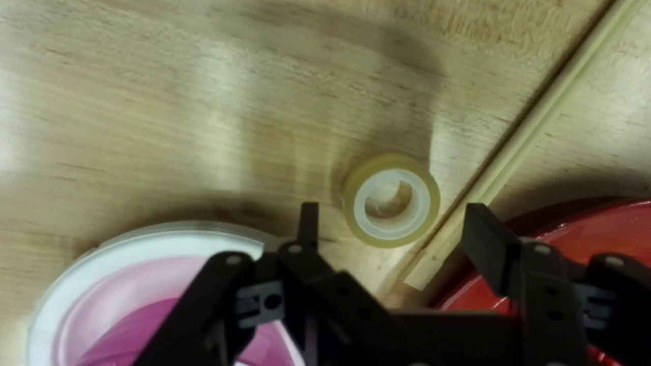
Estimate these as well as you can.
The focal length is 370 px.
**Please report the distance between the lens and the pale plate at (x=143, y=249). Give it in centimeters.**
15.9

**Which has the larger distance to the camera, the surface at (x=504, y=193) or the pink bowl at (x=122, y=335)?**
surface at (x=504, y=193)

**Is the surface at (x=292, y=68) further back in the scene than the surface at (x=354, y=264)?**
Nope.

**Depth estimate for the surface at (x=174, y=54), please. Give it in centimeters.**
15.5

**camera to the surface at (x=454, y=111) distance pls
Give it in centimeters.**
17.7

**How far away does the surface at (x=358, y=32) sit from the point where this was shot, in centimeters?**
16.0

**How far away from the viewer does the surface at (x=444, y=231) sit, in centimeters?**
20.1

